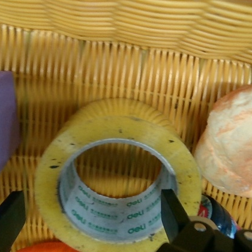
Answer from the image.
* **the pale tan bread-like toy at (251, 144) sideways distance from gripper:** right: 98 mm
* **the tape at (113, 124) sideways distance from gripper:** right: 14 mm
